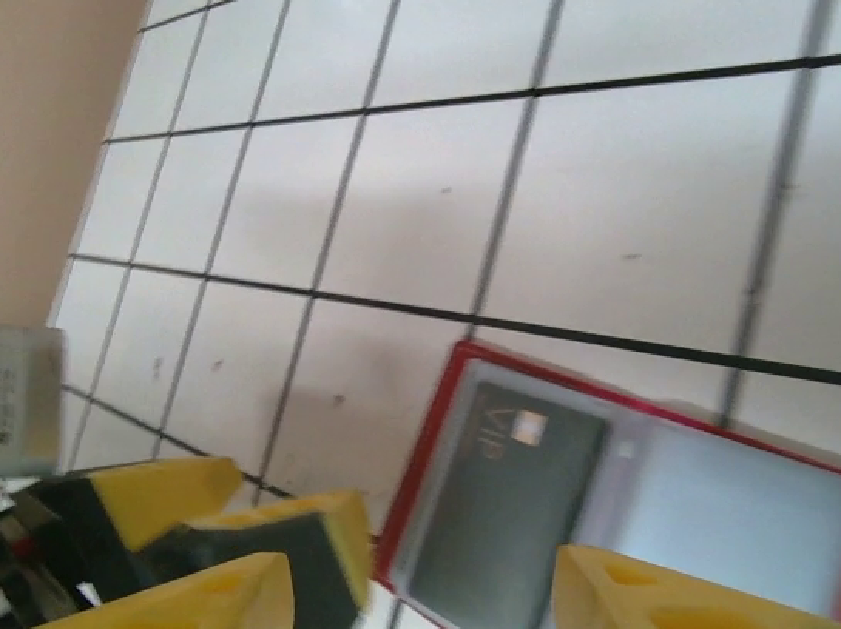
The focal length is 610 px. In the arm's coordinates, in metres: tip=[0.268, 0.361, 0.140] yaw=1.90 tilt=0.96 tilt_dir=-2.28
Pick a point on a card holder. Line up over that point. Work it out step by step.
Card holder: at (639, 504)
Where the gripper would land: (658, 567)
Error right in the picture ≈ -0.003 m
Error up in the picture ≈ 0.020 m
Picture right, in the arm's axes = (cos(yaw), sin(yaw)) = (cos(1.90), sin(1.90)) = (-0.323, 0.946)
Picture up, in the arm's axes = (-sin(yaw), cos(yaw)) = (-0.946, -0.323)
Move = error right * picture right + error up * picture up = -0.003 * (-0.323, 0.946) + 0.020 * (-0.946, -0.323) = (-0.018, -0.009) m
Target = tip + move = (0.268, 0.361) + (-0.018, -0.009) = (0.250, 0.352) m
Length of the move = sqrt((-0.018)^2 + (-0.009)^2) = 0.02012 m
Lined up to begin with (within 0.02 m)? 0.02012 >= 0.02, so no
